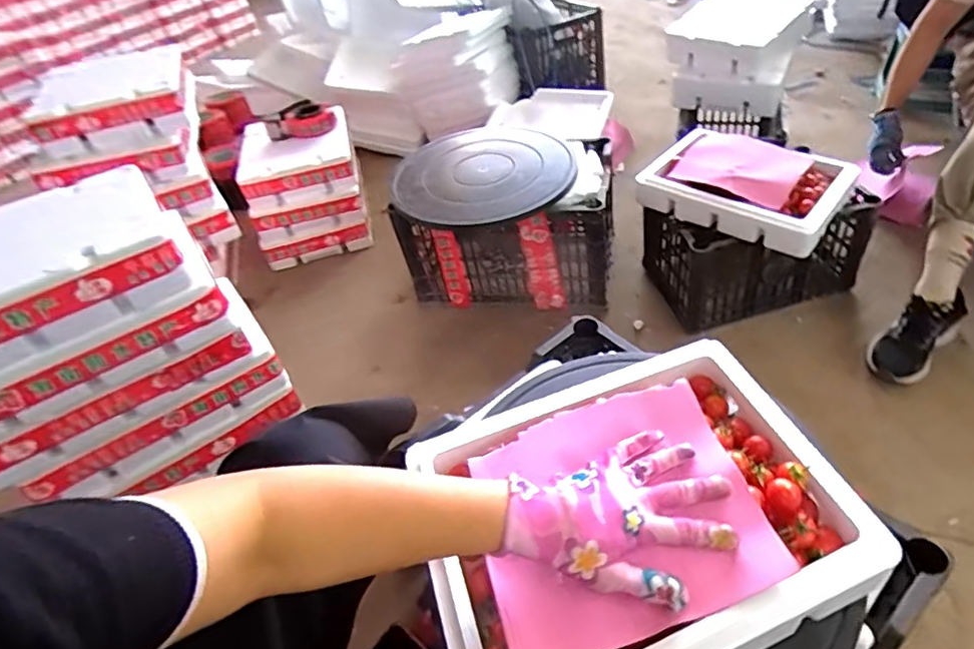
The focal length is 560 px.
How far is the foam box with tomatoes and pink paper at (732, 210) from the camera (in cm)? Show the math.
Edge pixels: (643, 168), (834, 216)
True span ≈ 39.1 cm
Span in the image = √((834 - 643)² + (216 - 168)²) = 197 px
Distance from the camera = focal length · true span / span in the image = 560 · 39.1 / 197 = 111.1 cm
